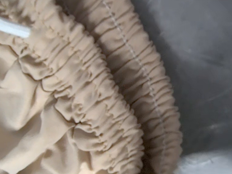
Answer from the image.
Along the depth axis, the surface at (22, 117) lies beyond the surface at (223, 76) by 5.7 cm.
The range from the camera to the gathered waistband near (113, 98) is 10.2 cm.
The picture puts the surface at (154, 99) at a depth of 9.8 cm.
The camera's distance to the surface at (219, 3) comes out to 7.5 cm.
